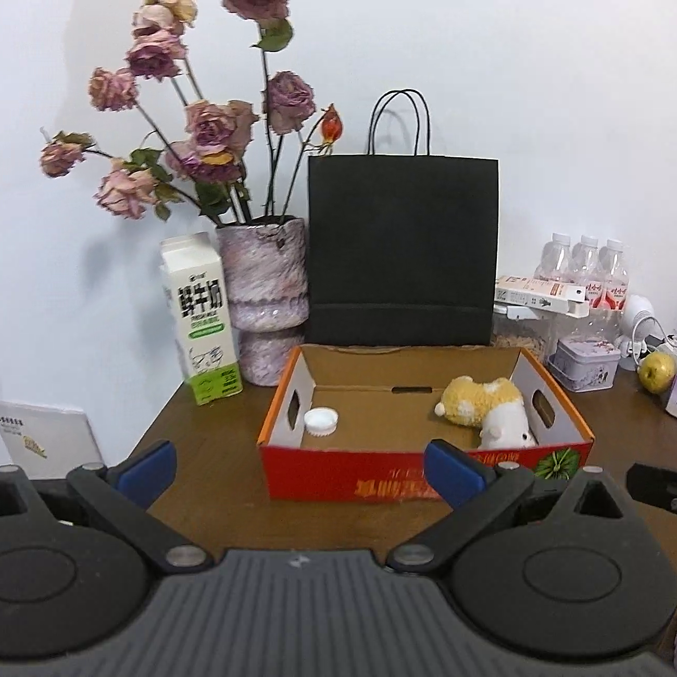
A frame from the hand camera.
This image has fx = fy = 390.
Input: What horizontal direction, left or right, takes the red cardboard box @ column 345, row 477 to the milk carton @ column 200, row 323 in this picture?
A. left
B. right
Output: A.
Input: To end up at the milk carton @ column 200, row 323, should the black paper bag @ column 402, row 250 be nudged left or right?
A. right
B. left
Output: B.
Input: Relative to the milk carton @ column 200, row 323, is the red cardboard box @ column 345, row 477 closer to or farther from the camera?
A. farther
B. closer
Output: B.
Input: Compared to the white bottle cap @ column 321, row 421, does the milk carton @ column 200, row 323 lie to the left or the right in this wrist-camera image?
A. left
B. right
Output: A.
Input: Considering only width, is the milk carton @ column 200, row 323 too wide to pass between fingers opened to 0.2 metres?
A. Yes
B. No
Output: B.
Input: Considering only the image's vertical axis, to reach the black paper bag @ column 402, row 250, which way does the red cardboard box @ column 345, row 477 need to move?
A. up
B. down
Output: A.
